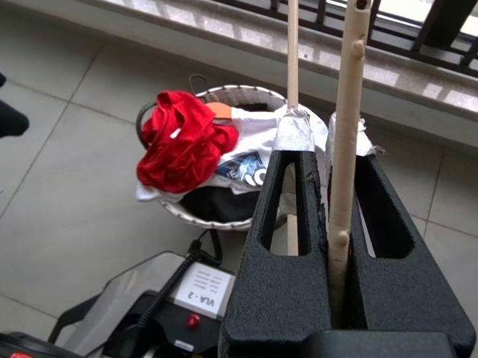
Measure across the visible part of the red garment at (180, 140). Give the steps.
Real size ≈ 21.6 cm
Edges: (145, 185), (207, 107)
Apparent size = sqrt((207 - 145)^2 + (185 - 107)^2) = 100 px
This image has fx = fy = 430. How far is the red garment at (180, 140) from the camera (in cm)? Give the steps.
Depth = focal length * real size / apparent size = 430 * 21.6 / 100 = 92.9 cm
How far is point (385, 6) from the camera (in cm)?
106.1
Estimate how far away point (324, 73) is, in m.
1.17
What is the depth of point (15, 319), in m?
1.19
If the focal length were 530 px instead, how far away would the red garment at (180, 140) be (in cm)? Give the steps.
Depth = focal length * real size / apparent size = 530 * 21.6 / 100 = 114.5 cm
